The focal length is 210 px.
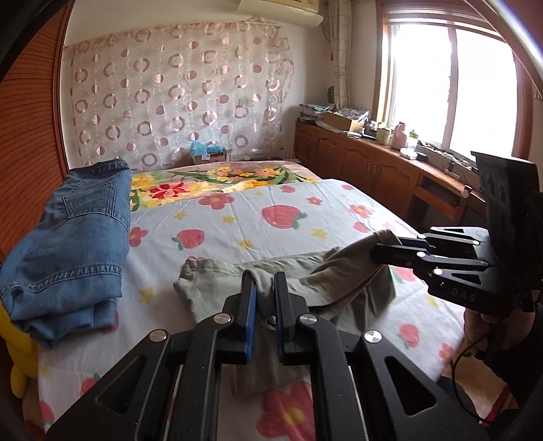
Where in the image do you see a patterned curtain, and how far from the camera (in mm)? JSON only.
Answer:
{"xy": [176, 92], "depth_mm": 1373}

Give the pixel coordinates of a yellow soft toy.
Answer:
(17,356)

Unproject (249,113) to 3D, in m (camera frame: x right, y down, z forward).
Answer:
(-0.151, -1.072, 1.742)

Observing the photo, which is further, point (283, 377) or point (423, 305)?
point (423, 305)

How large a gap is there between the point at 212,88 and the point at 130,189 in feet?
5.565

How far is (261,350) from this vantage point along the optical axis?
0.165m

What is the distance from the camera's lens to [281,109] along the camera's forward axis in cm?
182.0

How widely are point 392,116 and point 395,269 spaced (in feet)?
6.139

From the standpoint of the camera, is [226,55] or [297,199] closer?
[297,199]

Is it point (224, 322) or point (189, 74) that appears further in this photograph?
point (189, 74)

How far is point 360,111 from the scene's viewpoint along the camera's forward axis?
1588 millimetres

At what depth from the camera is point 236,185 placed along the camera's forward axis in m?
1.058

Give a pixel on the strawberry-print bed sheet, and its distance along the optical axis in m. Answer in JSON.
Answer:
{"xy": [238, 224], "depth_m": 0.332}

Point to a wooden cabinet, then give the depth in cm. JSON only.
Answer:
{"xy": [373, 170], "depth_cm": 132.9}

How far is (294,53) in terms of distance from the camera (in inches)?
60.20

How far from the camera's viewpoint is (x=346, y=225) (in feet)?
1.155

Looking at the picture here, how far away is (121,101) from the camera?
3.914ft

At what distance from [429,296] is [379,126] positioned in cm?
176.8

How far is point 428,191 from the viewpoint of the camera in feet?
3.189

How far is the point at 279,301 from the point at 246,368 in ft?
0.358

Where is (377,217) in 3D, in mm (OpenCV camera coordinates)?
(223, -23, 384)
